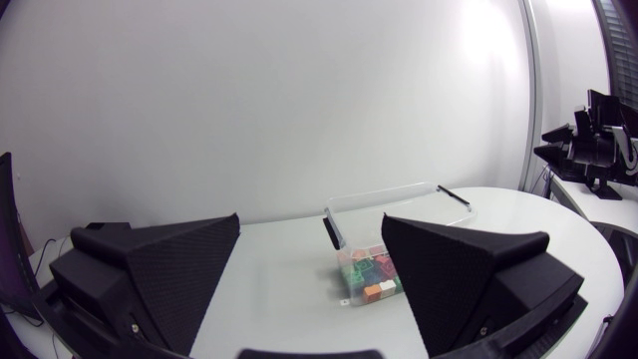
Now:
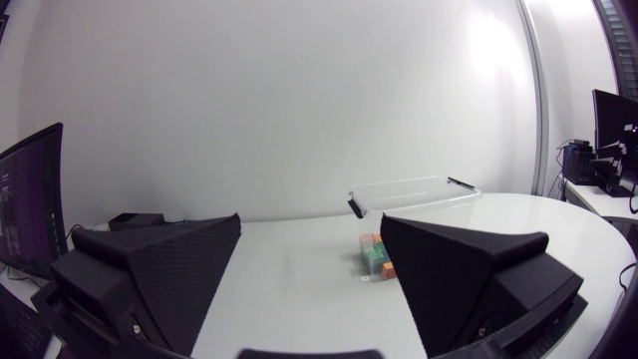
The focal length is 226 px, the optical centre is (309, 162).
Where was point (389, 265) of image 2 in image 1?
[370, 288]
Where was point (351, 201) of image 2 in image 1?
[326, 220]
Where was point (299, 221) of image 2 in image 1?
[272, 226]
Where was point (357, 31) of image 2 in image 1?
[335, 10]
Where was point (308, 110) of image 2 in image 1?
[277, 102]
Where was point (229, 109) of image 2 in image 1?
[188, 105]
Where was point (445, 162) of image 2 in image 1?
[429, 155]
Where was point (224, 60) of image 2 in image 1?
[181, 48]
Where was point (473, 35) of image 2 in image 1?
[465, 19]
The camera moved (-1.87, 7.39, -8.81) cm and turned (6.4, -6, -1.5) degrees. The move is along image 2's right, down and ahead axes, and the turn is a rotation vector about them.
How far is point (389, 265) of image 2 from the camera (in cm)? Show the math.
Match in image 1: (370, 288)
Lens distortion: too large to triangulate
Estimated depth ≈ 41.8 cm
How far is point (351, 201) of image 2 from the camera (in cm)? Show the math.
Match in image 1: (326, 220)
Lens distortion: small
With the camera's turn undone = (326, 220) rotated by (-6.4, 6, 1.5) degrees = (349, 250)
Shift in y = 250 - 201 = 49 px
Pixels from centre = 250 - 162 = 88 px
Depth = (focal length · move down - pixels from centre · move ahead) / shift = (226 · 7.39 - 88 · (-8.81)) / 49 = (1670.14 - (-775.28)) / 49 = 2445.42 / 49 = 49.9 cm
